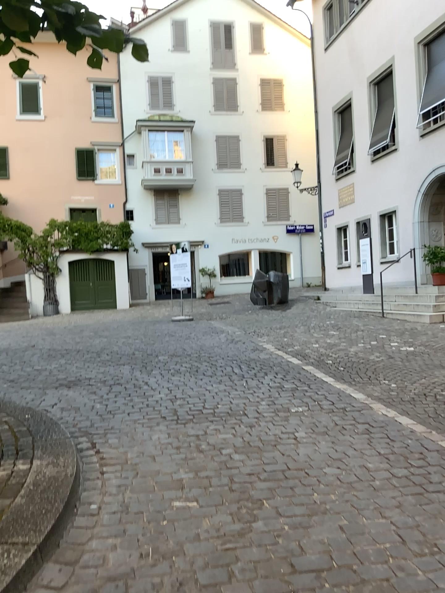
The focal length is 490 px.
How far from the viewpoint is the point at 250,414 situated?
452 cm

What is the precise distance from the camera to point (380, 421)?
14.2ft

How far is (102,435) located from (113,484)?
0.96 metres

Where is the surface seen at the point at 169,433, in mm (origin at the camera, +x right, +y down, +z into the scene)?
(-426, 1167, 4016)

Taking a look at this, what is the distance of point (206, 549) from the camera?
2357mm

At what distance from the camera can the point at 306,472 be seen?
3254 mm

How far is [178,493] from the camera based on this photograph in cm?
292

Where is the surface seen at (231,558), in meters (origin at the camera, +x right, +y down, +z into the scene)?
(0.05, 1.25, 2.29)

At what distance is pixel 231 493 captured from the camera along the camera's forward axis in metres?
2.93

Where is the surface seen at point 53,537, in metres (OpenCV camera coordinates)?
(-0.81, 1.20, 2.38)

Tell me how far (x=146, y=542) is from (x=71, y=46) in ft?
9.38

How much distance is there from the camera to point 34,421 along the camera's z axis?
403 centimetres

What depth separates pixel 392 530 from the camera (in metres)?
2.56

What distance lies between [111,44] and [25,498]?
2.82m

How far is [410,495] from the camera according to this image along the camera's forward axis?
2959 mm
